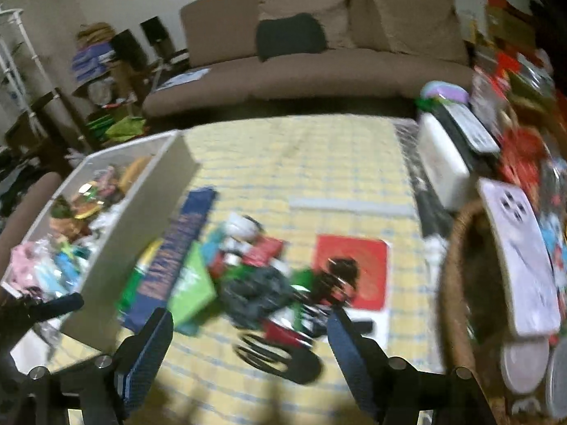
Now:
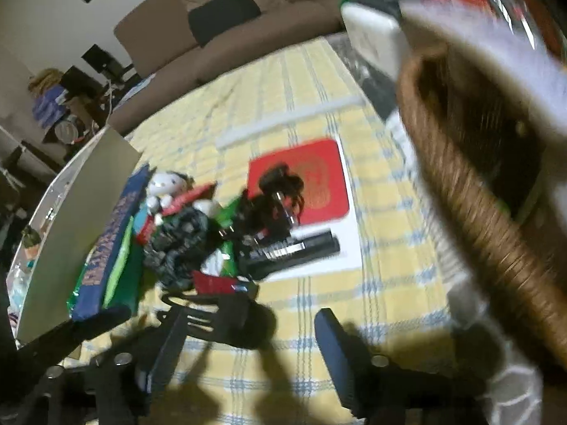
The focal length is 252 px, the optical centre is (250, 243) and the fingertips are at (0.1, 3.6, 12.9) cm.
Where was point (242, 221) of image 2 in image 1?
[315, 294]
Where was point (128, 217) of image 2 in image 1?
[192, 240]
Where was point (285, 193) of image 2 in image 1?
[347, 281]
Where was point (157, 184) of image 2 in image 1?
[238, 227]
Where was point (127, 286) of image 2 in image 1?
[195, 311]
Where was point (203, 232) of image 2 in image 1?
[285, 294]
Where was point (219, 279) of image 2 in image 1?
[288, 332]
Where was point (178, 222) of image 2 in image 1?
[263, 277]
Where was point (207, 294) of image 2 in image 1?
[279, 343]
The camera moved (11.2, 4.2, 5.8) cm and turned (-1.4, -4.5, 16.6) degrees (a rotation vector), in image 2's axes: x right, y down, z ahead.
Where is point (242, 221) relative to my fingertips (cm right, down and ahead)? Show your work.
Match in image 1: (315, 294)
Lens distortion: small
With the camera's turn undone = (315, 294) rotated by (1.4, 4.5, -16.6) degrees = (347, 265)
Parallax in x = 347 - 242 = 105 px
Pixels from centre = 347 - 250 = 97 px
Depth = (focal length * move right - pixels from centre * move ahead) / parallax = (252 * 11.2 - 97 * 5.8) / 105 = (2822.4 - 562.6) / 105 = 2259.8 / 105 = 21.5 cm
Right of the camera = (x - centre x) * depth / focal length = (242 - 250) * 21.5 / 252 = -0.7 cm
Down from the camera = (y - centre y) * depth / focal length = (221 - 243) * 21.5 / 252 = -1.9 cm
From the fingertips = (right, down, depth) - fingertips = (-0.7, -1.9, 21.5) - (0.1, 3.6, 12.9) = (-0.8, -5.5, 8.6) cm
Is that point where the fingertips would close? no
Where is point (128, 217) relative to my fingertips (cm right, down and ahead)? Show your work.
Match in image 1: (192, 240)
Lens distortion: too large to triangulate
Depth by eye ≈ 32.0 cm
Right of the camera ≈ -17.0 cm
Down from the camera ≈ -3.6 cm
From the fingertips = (right, down, depth) - fingertips = (-17.0, -3.6, 32.0) - (0.1, 3.6, 12.9) = (-17.1, -7.2, 19.1) cm
Is that point where the fingertips would close? no
